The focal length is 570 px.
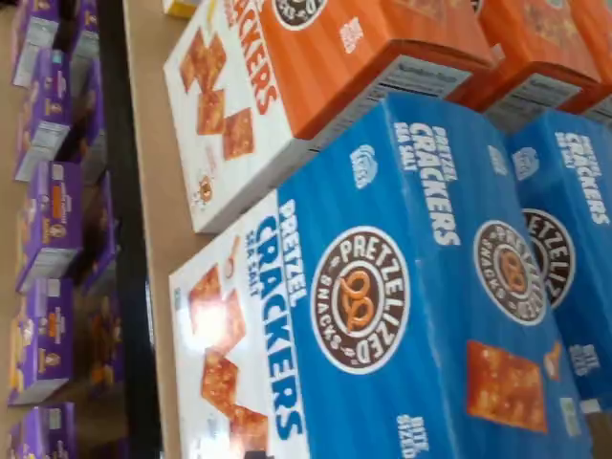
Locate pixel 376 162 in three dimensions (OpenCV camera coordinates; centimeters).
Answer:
(2.4, -3.0, 22.5)

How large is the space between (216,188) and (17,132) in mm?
842

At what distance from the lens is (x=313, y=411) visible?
23.7 cm

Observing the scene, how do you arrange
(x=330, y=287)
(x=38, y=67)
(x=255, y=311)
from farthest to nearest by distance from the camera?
(x=38, y=67) > (x=255, y=311) > (x=330, y=287)

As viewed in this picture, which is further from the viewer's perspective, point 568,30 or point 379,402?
point 568,30

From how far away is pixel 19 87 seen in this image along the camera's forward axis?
113.8cm

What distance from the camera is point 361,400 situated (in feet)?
0.705

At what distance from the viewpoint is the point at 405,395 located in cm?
19.7

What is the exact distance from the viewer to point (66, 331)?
770mm

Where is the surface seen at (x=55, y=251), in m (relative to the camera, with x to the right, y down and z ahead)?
(-0.364, 0.017, 0.818)

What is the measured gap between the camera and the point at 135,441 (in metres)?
0.377

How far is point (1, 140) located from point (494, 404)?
109.1cm

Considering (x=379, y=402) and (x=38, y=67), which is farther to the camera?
(x=38, y=67)

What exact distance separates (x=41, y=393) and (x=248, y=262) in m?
0.652

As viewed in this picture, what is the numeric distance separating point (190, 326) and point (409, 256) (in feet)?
0.586

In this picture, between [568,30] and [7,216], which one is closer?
[568,30]

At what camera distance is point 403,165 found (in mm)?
215

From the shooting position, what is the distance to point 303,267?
25.5cm

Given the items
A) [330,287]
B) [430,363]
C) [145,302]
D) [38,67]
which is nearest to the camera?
[430,363]

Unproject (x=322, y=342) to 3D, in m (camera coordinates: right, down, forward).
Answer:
(0.004, 0.042, 0.238)

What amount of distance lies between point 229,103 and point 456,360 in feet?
0.776

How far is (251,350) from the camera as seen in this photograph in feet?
0.919

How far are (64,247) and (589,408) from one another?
0.698m
